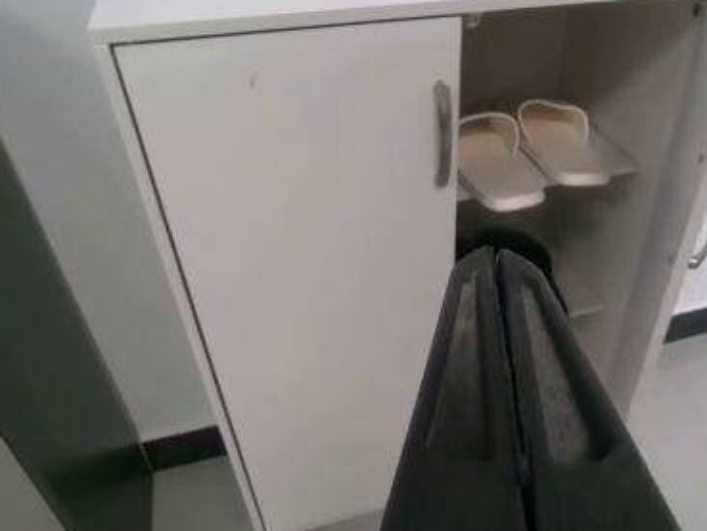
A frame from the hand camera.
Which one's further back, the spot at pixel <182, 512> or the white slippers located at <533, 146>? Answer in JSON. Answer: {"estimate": "spot at pixel <182, 512>"}
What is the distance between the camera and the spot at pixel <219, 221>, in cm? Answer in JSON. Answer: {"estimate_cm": 61.6}
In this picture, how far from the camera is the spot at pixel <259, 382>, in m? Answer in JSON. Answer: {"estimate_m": 0.757}
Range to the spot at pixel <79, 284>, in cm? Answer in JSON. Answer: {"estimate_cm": 90.6}
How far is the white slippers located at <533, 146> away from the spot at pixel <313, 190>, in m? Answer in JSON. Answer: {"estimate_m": 0.292}
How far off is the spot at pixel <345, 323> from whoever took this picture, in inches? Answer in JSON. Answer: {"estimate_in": 29.4}
